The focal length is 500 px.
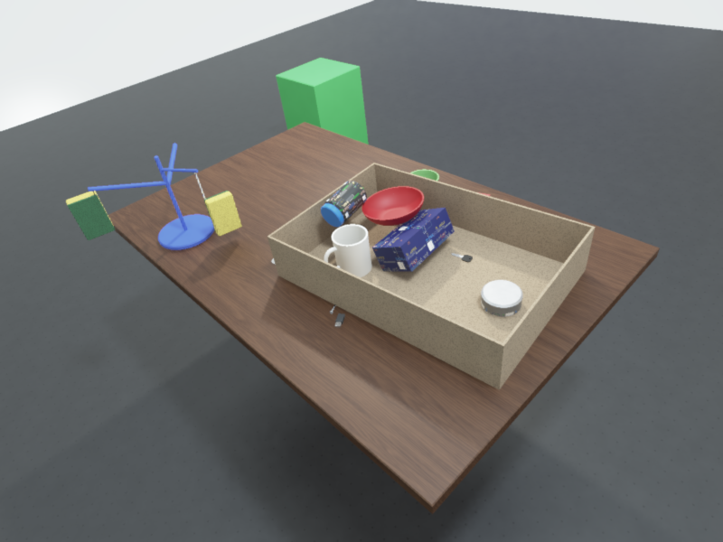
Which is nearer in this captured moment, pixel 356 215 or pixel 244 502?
pixel 356 215

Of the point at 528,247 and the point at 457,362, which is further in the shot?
the point at 528,247

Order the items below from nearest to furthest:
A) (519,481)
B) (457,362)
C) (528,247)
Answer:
(457,362), (528,247), (519,481)

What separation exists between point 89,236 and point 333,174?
724mm

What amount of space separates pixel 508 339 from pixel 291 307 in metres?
0.508

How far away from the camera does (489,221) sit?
1227 millimetres

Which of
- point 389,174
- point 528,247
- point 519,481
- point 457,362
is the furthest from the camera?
point 519,481

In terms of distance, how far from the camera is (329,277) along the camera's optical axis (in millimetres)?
1086

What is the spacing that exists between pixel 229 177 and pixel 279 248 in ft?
2.063

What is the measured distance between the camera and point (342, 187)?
1.237 metres

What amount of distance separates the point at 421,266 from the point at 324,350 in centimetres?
32.7

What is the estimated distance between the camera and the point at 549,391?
5.560 feet

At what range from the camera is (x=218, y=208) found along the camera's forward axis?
4.268 feet

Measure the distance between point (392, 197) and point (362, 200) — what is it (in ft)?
0.336

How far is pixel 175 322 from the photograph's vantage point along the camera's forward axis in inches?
85.43

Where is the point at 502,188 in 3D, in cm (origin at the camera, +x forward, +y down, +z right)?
(269.7, -44.6, 76.3)

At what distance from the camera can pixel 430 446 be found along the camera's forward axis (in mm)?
843

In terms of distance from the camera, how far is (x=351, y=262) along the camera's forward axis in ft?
3.818

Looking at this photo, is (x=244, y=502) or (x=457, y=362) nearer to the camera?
(x=457, y=362)

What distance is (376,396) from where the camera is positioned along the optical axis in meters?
0.934

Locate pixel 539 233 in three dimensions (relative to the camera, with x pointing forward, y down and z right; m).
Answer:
(1.151, -0.086, 0.409)

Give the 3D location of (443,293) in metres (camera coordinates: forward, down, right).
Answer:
(1.122, 0.050, 0.183)

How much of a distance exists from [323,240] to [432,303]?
1.218 ft
